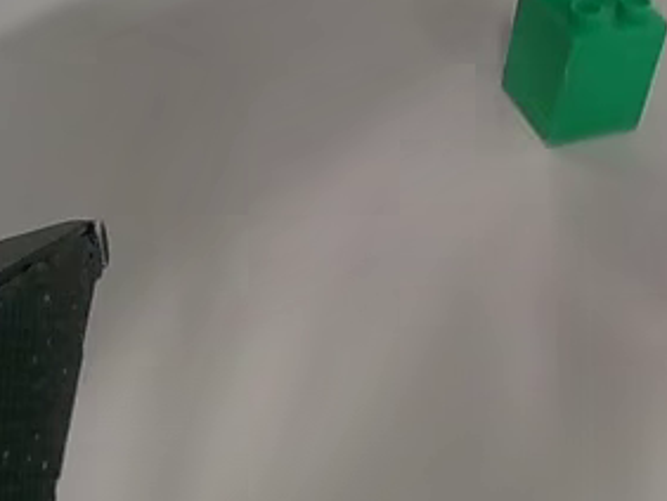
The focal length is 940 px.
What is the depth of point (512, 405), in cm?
20.3
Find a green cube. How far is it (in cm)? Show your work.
Position in the image: (585, 36)
Edges: (512, 41), (653, 70)
Span in the image = sqrt((653 - 512)^2 + (70 - 41)^2) = 144 px
Physical span: about 4.1 cm
Depth = focal length * physical span / span in the image = 940 * 4.1 / 144 = 26.8 cm
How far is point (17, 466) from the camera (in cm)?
7.8
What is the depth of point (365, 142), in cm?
26.7
